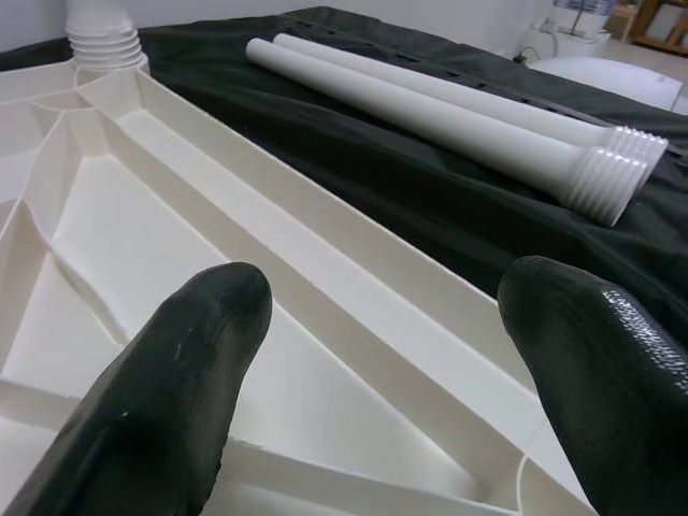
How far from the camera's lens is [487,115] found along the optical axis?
1.120 feet

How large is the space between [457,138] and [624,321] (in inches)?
11.66

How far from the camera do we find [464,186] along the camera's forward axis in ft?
0.942

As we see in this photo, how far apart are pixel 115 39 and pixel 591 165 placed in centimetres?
35.1

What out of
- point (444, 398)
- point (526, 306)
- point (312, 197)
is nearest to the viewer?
point (526, 306)

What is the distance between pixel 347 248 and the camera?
0.230 metres

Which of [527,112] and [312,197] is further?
[527,112]

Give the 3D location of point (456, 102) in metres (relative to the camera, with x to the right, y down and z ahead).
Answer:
(0.090, -0.127, 0.359)

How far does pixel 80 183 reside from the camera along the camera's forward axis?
0.267m

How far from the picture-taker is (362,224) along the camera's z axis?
0.729ft

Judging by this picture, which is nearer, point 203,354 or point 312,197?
point 203,354

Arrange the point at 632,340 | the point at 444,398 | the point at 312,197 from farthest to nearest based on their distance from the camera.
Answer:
the point at 312,197 → the point at 444,398 → the point at 632,340

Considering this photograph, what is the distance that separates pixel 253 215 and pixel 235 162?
0.163ft

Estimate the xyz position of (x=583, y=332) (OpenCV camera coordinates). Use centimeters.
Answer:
(3.8, 1.2, 7.0)

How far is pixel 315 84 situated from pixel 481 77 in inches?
8.44

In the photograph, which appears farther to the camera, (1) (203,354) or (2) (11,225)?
(2) (11,225)

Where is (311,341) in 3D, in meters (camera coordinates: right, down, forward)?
(-0.017, 0.039, 0.203)

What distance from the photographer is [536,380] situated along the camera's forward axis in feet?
0.274

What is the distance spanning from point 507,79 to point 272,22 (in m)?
0.331

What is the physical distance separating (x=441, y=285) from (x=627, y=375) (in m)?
0.138

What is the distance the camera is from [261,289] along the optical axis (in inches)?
3.74

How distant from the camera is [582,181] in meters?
0.285

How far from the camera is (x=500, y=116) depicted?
0.339m
